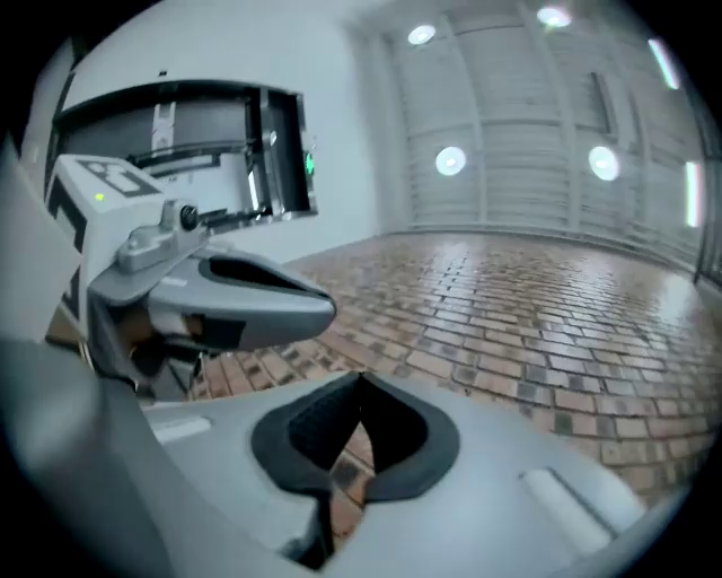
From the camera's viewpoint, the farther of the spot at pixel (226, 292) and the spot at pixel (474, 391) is the spot at pixel (474, 391).
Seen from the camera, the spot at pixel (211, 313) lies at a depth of 6 centimeters.
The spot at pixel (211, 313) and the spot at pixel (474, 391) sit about 45 centimeters from each other.
